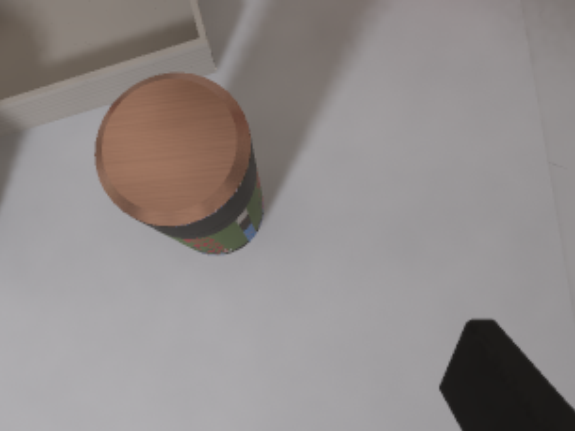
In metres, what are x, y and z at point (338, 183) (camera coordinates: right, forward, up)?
(0.026, 0.298, 0.018)

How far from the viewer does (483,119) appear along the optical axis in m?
0.304

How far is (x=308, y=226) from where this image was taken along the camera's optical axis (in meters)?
0.294

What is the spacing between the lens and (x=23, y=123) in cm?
29.1

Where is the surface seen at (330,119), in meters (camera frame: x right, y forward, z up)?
(0.023, 0.304, 0.055)

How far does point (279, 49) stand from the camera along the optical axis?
12.19 inches

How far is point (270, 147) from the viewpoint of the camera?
0.301m

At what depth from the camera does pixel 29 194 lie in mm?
294

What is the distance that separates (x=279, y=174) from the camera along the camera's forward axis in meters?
0.298

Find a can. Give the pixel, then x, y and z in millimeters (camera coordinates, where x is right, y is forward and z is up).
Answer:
[181,162], at (-34, 161, 17)

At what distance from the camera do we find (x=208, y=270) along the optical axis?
0.290 metres
